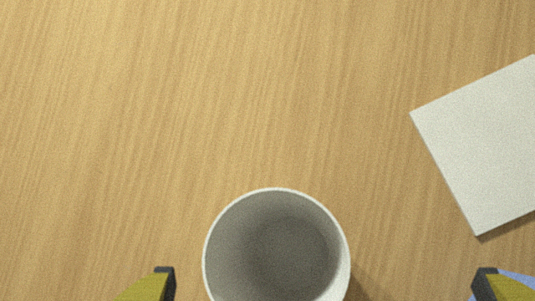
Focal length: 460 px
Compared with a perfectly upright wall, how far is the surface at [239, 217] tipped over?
Around 6 deg.

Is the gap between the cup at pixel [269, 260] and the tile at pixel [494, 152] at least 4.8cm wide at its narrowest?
Yep.

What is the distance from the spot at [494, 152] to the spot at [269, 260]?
Around 13.4cm.

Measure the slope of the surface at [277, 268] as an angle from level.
Around 0 deg.

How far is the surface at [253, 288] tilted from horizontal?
Around 83 deg.

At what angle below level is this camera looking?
Around 77 deg.

